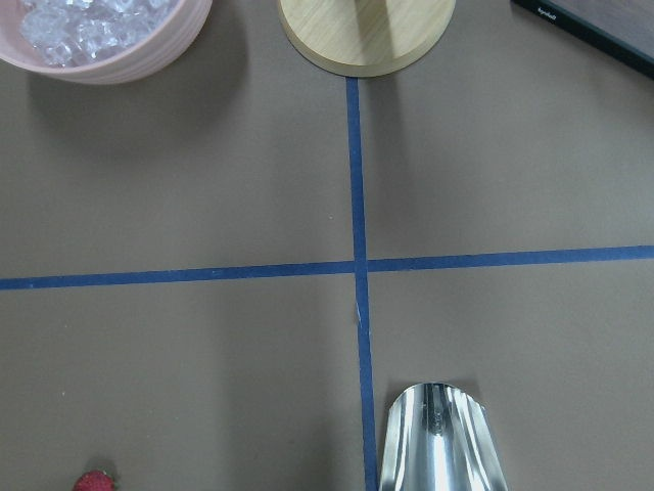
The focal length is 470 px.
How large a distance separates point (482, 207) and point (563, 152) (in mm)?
77

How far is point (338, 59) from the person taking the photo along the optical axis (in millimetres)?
388

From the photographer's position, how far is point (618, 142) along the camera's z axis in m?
0.373

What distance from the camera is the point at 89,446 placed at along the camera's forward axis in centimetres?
39.9

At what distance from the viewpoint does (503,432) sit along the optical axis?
1.205 ft

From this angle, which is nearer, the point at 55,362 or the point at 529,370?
the point at 529,370

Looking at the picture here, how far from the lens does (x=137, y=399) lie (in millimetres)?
398

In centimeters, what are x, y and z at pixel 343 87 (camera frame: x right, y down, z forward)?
(1.3, -13.2, 39.9)

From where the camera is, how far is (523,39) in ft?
1.267

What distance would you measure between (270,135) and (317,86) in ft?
0.189

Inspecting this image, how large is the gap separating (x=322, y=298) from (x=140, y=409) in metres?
0.180

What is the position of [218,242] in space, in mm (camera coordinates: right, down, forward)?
(-93, -1, 400)

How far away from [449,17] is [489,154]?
117 mm

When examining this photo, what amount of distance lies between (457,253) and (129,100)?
31.2 cm

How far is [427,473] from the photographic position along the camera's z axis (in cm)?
35.4

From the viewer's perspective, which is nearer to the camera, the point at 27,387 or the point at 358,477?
the point at 358,477

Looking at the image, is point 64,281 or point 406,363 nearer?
point 406,363

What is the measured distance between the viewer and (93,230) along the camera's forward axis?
0.412 m

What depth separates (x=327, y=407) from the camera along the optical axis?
38.2cm

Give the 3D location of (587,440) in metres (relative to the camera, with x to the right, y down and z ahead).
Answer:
(0.198, 0.150, 0.361)

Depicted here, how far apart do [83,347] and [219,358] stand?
0.395 feet
